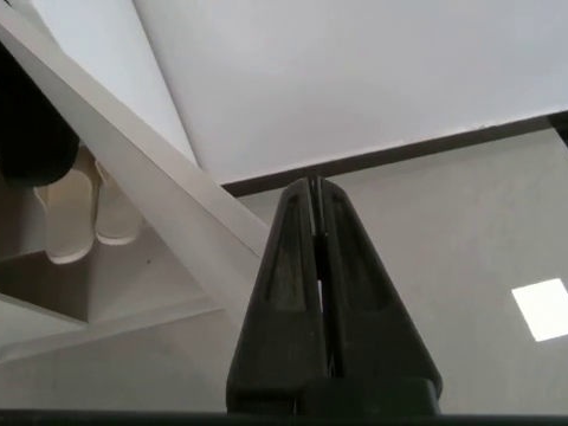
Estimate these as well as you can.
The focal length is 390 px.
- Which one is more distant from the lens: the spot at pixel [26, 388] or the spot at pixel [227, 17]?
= spot at pixel [26, 388]
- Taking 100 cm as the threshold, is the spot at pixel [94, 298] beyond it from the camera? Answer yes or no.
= no
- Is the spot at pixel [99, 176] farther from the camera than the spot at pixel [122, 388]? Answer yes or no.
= no
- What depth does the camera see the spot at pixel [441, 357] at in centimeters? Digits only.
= 85.4
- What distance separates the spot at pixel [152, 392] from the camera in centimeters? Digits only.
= 86.9
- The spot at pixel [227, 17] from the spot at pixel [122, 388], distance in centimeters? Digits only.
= 80.9
